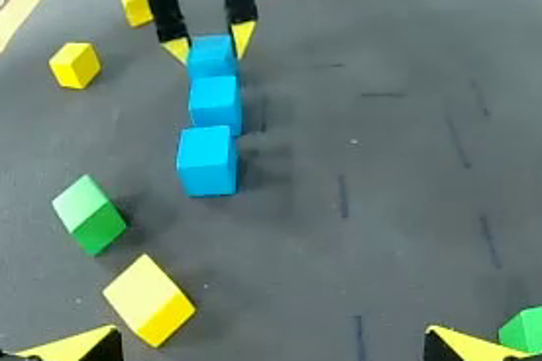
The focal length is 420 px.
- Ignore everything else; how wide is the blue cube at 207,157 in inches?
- 1.3 inches
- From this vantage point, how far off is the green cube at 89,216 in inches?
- 8.4 inches
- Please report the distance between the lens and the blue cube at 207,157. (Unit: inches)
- 9.1 inches
